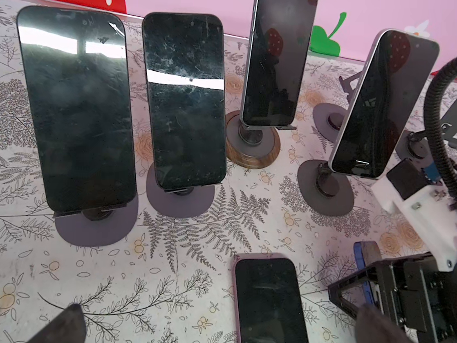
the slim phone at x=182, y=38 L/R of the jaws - Left.
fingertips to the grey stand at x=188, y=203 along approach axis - 210 millimeters.
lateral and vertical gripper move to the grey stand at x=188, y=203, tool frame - Left by 37 millimeters and down by 100 millimeters.
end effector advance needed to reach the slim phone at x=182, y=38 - 196 millimeters.
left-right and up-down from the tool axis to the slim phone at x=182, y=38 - Left by 31 millimeters and up by 70 millimeters.
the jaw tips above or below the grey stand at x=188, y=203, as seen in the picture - Below.
